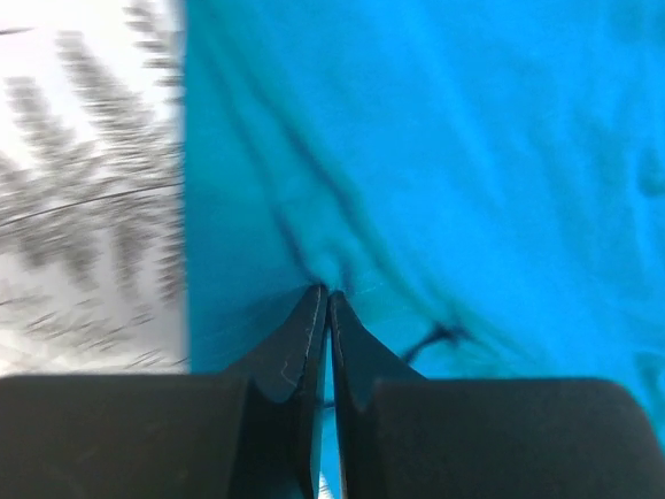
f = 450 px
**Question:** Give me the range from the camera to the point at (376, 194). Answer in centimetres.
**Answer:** 14.1

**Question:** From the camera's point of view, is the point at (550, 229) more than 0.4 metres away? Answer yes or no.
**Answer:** no

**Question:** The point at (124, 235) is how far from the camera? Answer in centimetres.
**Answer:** 13.3

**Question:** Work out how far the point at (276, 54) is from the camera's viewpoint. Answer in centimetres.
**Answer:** 11.9

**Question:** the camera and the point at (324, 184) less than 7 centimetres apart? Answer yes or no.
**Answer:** no

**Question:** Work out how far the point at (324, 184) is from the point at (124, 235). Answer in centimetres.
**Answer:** 6.2

